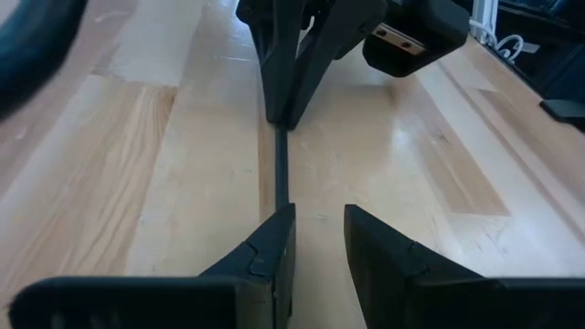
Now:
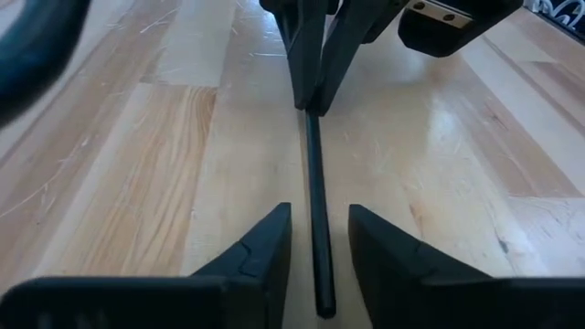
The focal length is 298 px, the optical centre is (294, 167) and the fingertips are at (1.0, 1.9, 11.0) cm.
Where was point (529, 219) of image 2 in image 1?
[465, 234]
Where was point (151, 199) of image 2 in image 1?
[94, 203]
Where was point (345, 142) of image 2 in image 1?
[301, 152]
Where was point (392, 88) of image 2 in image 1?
[350, 99]
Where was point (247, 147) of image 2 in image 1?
[204, 153]
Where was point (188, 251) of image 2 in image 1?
[132, 259]
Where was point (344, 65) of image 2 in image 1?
[313, 84]
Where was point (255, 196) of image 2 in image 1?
[210, 204]
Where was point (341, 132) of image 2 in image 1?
[298, 143]
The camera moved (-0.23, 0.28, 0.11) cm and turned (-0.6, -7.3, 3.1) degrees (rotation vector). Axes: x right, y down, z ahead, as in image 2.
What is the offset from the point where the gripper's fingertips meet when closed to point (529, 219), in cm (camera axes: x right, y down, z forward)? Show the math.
Same point in image 1: (465, 234)
Lens distortion: small
Without the rotation = (465, 234) rotated by (0.6, 7.3, -3.1) degrees = (523, 225)
Parallax in x = 523 - 529 = -6 px, too small to triangulate
Estimated depth ≈ 12.4 cm
Right of the camera = (x - centre x) * depth / focal length = (529 - 294) * 12.4 / 298 = 9.8 cm
Down from the camera = (y - centre y) * depth / focal length = (219 - 167) * 12.4 / 298 = 2.2 cm
From the fingertips = (right, down, depth) - fingertips = (9.8, 2.2, 12.4) - (1.0, 1.9, 11.0) = (8.8, 0.3, 1.4) cm
Between the fingers? no
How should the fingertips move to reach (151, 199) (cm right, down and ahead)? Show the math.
Same point in image 1: (94, 203)
Lens distortion: small
Without the rotation = (94, 203) rotated by (0.6, 7.3, -3.1) degrees = (147, 206)
Parallax in y = 206 - 199 = 7 px, too small to triangulate
Estimated depth ≈ 11.3 cm
Right of the camera = (x - centre x) * depth / focal length = (151 - 294) * 11.3 / 298 = -5.4 cm
Down from the camera = (y - centre y) * depth / focal length = (199 - 167) * 11.3 / 298 = 1.2 cm
From the fingertips = (right, down, depth) - fingertips = (-5.4, 1.2, 11.3) - (1.0, 1.9, 11.0) = (-6.4, -0.7, 0.3) cm
Between the fingers? no
